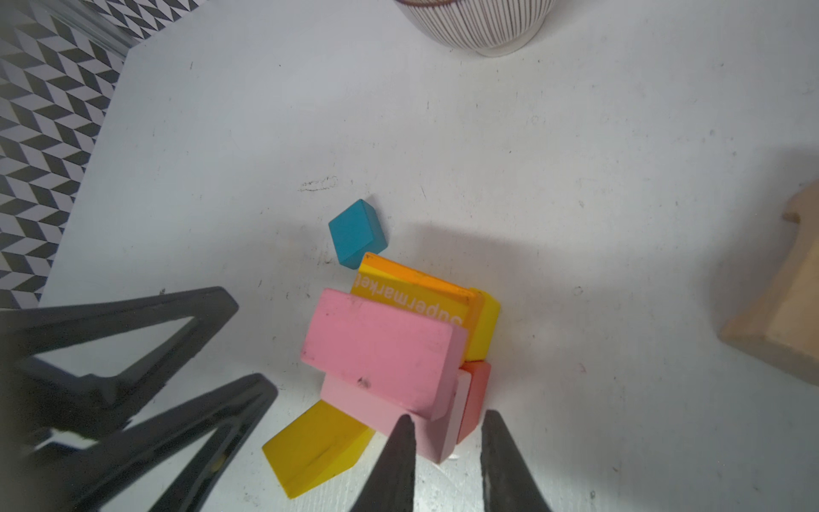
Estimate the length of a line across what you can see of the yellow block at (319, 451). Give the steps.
Real size: about 3.3 cm
Opposite edges: (295, 420), (338, 474)
Apparent size = sqrt((338 - 295)^2 + (474 - 420)^2) = 69 px
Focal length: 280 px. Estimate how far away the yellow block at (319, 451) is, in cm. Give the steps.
Distance from the camera = focal length * real size / apparent size = 280 * 3.3 / 69 = 13.4 cm
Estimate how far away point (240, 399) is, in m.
0.095
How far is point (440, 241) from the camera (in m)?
0.164
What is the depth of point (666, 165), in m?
0.129
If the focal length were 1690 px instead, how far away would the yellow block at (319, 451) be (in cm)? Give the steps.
Distance from the camera = focal length * real size / apparent size = 1690 * 3.3 / 69 = 80.8 cm
